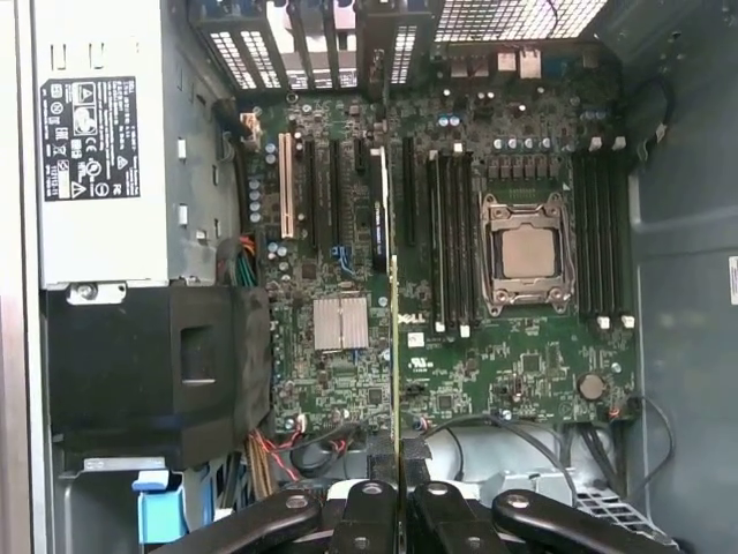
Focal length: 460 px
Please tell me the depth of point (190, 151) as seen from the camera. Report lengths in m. It's about 0.279 metres away.
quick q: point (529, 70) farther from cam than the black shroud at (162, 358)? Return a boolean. True
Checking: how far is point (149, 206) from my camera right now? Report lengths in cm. It's 23.9 centimetres away.
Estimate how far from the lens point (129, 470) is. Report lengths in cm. Maybe 24.7 centimetres.
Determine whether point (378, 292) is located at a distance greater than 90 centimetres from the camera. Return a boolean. False
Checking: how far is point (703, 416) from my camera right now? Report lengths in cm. Looks like 31.3 centimetres.
